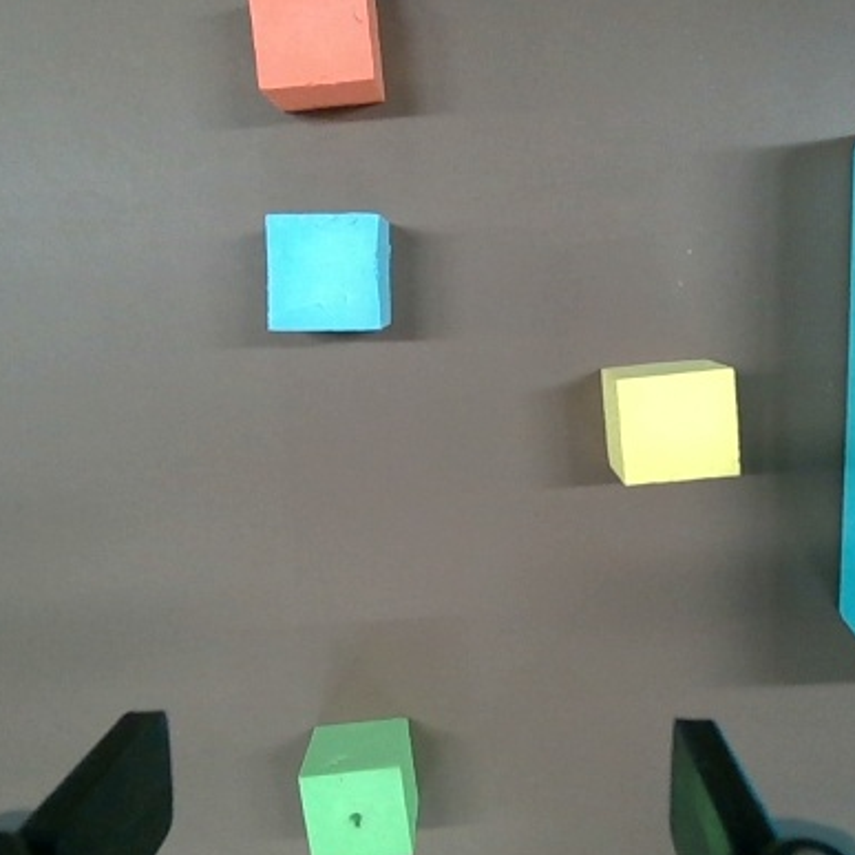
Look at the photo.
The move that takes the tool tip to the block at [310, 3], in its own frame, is 75 millimeters left, 241 millimeters up and 298 millimeters forward.
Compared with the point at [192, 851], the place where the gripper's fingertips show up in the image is higher.
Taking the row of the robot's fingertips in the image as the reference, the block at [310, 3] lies above it.
